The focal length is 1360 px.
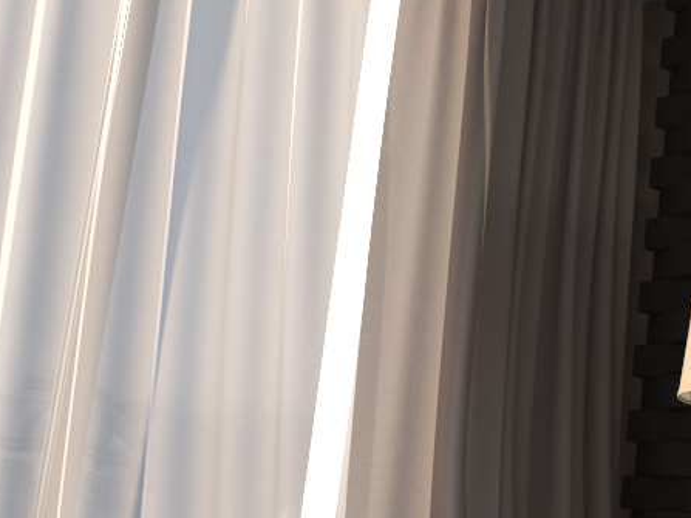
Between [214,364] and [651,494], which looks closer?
[214,364]

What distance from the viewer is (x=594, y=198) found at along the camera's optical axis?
4.15 meters

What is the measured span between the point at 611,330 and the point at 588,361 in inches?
4.7

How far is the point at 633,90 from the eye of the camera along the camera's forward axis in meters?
4.33

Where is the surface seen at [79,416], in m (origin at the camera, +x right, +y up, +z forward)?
(-0.57, -0.35, 3.17)

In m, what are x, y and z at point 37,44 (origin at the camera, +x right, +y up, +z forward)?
(-0.63, 0.45, 3.08)

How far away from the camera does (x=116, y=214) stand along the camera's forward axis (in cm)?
325

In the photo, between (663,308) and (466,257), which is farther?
(663,308)

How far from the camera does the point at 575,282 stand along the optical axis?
398 centimetres

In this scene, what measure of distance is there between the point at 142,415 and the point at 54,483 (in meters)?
0.24

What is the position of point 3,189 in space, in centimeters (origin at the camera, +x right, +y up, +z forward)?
(-68, 14, 300)

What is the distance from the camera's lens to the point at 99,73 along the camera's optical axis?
10.3 ft

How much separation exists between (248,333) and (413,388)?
49cm

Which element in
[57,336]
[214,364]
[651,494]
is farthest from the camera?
[651,494]

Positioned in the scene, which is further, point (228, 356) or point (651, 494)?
point (651, 494)

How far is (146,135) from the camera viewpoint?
3.26m

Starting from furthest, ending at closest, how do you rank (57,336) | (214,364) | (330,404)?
(330,404) → (214,364) → (57,336)

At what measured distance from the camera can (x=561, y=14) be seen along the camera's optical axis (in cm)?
415

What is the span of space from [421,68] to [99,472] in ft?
4.48

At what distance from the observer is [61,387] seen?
9.96 ft

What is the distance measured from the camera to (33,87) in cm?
307

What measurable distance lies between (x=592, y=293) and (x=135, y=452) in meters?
1.60

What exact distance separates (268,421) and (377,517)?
0.42m
